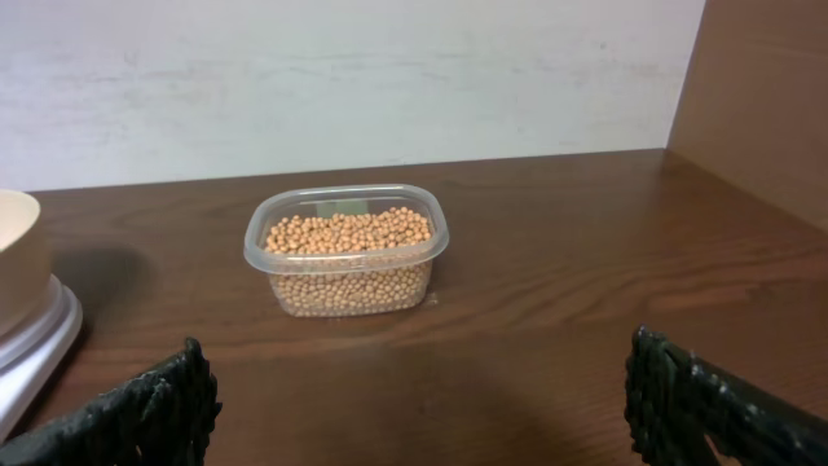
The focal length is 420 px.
* **sideways offset of the scale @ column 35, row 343 from fingertips:** left 26 centimeters
* **remaining fingertip advance to the scale:** 16 centimeters
